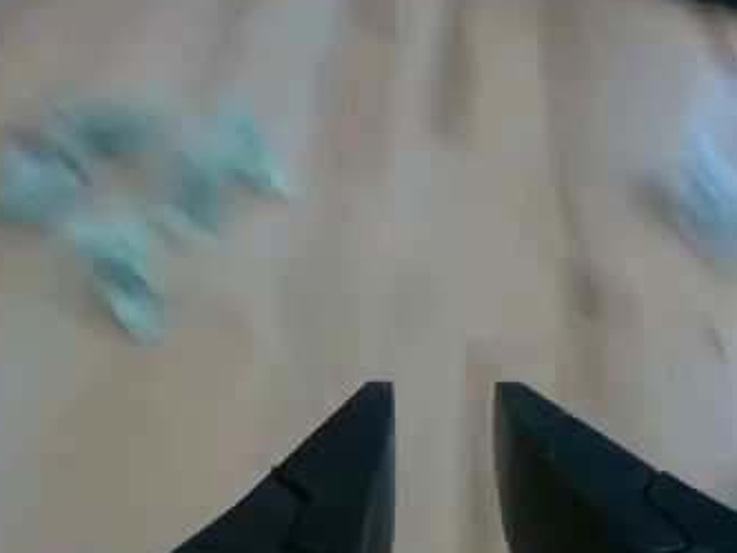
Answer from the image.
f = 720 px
checking depth order, the spot at pixel (285, 320) or the spot at pixel (460, 109) nearer the camera?
[A] the spot at pixel (285, 320)
[B] the spot at pixel (460, 109)
=> [A] the spot at pixel (285, 320)
What's the camera's distance to the spot at pixel (114, 238)?
[A] 48.3 centimetres
[B] 28.3 centimetres
=> [B] 28.3 centimetres
Out of the spot at pixel (269, 327) and the spot at pixel (81, 96), which one is the farther away?
[A] the spot at pixel (81, 96)
[B] the spot at pixel (269, 327)
=> [A] the spot at pixel (81, 96)
Need the closer of the spot at pixel (442, 427) and the spot at pixel (502, 16) to the camera.
[A] the spot at pixel (442, 427)
[B] the spot at pixel (502, 16)
=> [A] the spot at pixel (442, 427)
How far is the spot at pixel (81, 96) located from the spot at pixel (502, 16)?
[A] 39.9 centimetres
[B] 28.3 centimetres
[C] 20.1 centimetres
[D] 14.3 centimetres
=> [B] 28.3 centimetres
